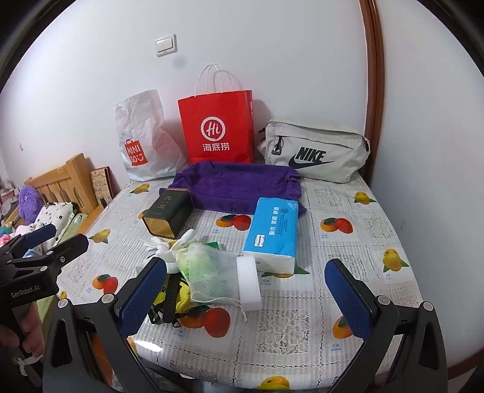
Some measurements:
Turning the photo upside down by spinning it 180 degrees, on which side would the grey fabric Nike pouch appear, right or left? Left
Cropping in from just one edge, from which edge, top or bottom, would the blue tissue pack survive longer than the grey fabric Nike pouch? Top
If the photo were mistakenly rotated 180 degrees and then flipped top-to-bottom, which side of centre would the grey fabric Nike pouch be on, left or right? Left
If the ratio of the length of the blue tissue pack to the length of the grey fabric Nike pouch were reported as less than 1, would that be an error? No
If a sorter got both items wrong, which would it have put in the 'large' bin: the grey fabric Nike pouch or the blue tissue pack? The blue tissue pack
